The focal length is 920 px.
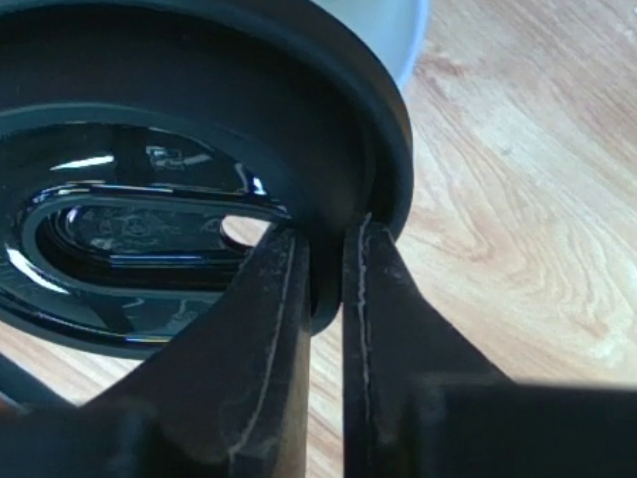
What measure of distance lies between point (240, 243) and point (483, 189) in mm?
163

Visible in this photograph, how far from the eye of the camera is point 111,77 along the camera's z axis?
123 mm

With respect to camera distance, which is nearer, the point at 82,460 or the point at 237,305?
the point at 82,460

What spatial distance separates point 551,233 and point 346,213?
182mm

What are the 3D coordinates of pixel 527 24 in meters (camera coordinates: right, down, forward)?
(0.062, -0.064, 0.268)

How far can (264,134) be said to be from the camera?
0.413 ft

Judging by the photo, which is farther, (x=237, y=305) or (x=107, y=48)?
(x=107, y=48)

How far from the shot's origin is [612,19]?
26.3 centimetres

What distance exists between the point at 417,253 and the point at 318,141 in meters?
0.19

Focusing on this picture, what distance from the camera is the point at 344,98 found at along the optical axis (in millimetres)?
135

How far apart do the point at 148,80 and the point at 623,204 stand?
21.0cm

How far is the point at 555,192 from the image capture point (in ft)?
0.97

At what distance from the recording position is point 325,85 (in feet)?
0.44

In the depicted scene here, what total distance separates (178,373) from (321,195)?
5.2 centimetres

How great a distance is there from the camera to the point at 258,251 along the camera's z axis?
0.406ft

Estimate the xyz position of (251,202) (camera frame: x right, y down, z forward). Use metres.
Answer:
(-0.010, -0.006, 0.139)

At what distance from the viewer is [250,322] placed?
9.8 centimetres

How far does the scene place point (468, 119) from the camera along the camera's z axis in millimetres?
287

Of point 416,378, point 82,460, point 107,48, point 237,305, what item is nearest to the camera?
point 82,460

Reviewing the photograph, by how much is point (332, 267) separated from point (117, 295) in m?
0.05

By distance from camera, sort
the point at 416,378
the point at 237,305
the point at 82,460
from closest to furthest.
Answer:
the point at 82,460
the point at 416,378
the point at 237,305

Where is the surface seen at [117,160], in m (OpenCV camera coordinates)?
(-0.030, -0.012, 0.138)

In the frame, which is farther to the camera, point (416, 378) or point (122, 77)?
point (122, 77)
